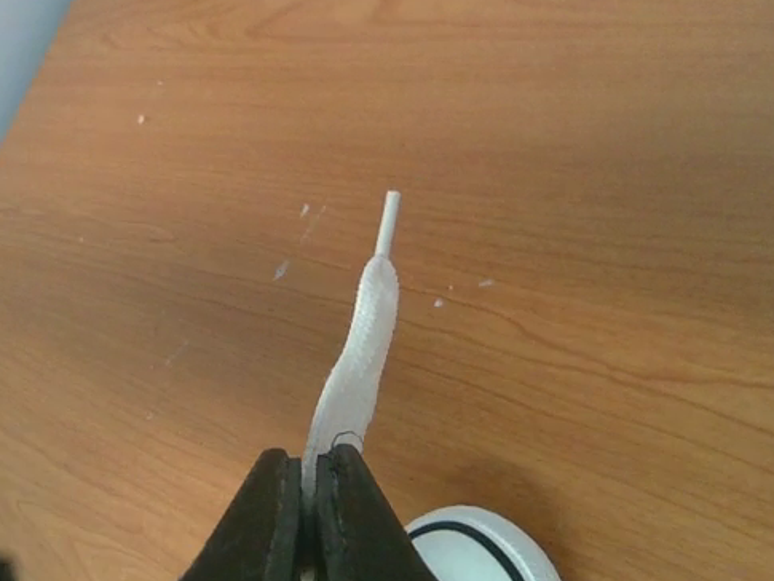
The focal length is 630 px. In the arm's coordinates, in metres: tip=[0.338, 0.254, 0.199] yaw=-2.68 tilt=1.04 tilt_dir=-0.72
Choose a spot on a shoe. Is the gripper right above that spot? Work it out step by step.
Shoe: at (503, 580)
Spot straight below the gripper: (579, 540)
Error right in the picture ~ -0.019 m
Error up in the picture ~ -0.013 m
Picture right, in the arm's axes = (cos(yaw), sin(yaw)) = (cos(-2.68), sin(-2.68)) = (-0.895, -0.445)
Picture up, in the arm's axes = (-sin(yaw), cos(yaw)) = (0.445, -0.895)
Move = error right * picture right + error up * picture up = -0.019 * (-0.895, -0.445) + (-0.013) * (0.445, -0.895) = (0.011, 0.020) m
Target = tip + move = (0.338, 0.254) + (0.011, 0.020) = (0.349, 0.274) m
Length of the move = sqrt(0.011**2 + 0.020**2) = 0.023 m
Lined up (within 0.02 m)? 0.023 >= 0.02, so no
